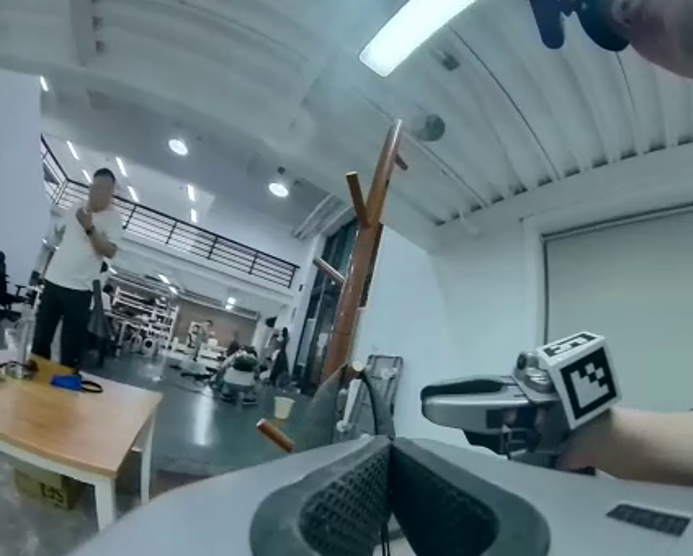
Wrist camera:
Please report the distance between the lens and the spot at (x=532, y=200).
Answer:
~1.71 m
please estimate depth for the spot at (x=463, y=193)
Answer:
~2.10 m
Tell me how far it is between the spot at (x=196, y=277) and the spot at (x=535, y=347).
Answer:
~6.16 m
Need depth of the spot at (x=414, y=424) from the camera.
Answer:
~1.96 m
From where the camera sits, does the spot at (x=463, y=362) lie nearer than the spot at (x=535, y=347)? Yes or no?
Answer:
No
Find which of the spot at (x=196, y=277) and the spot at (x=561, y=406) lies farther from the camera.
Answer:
The spot at (x=196, y=277)
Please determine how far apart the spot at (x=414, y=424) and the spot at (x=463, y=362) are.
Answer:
~0.77 m
